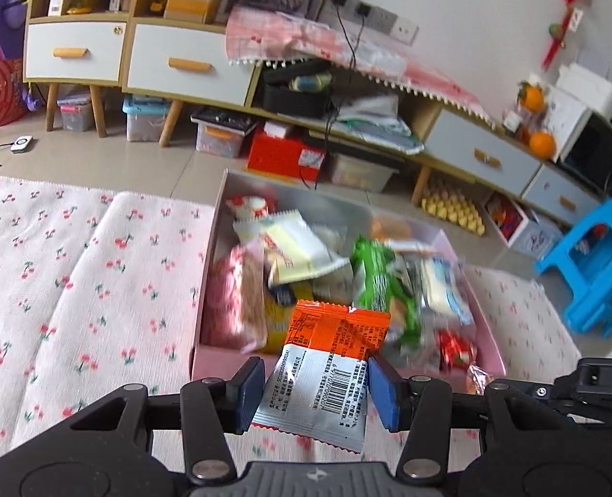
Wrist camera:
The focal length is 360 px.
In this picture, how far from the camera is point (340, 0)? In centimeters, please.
That's 94.3 centimeters.

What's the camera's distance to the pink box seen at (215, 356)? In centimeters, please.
The depth is 18.9 centimeters.

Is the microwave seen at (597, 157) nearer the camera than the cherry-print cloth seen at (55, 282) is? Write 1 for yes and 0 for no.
0

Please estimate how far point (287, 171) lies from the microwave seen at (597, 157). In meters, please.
I get 1.170 meters.

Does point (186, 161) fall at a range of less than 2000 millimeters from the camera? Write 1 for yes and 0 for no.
1

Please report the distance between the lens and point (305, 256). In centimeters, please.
It's 26.3 centimeters away.

